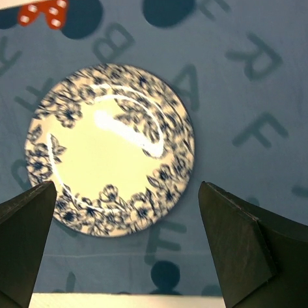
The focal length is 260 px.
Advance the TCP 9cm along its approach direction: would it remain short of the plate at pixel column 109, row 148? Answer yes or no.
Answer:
yes
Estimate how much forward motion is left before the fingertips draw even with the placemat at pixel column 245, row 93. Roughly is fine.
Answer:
18cm
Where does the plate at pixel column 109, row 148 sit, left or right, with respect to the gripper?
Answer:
left
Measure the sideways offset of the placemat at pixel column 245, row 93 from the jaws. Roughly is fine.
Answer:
right by 14cm
